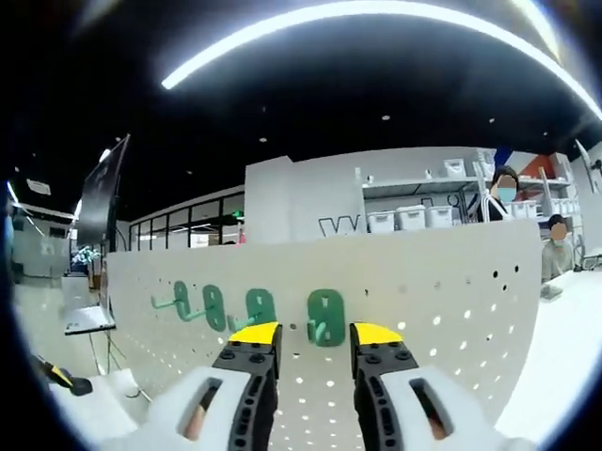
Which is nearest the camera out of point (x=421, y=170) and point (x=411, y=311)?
point (x=411, y=311)
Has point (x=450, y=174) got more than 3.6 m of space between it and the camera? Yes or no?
No.
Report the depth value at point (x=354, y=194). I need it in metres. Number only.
2.64
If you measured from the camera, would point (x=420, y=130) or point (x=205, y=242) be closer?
point (x=420, y=130)
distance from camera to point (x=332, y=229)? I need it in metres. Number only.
2.66
